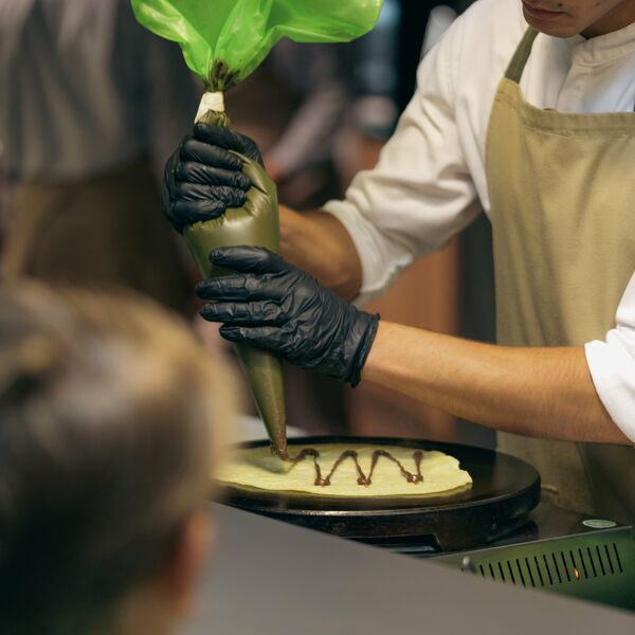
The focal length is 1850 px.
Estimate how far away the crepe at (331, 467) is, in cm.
202.8
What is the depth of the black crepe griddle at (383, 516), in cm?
188.0
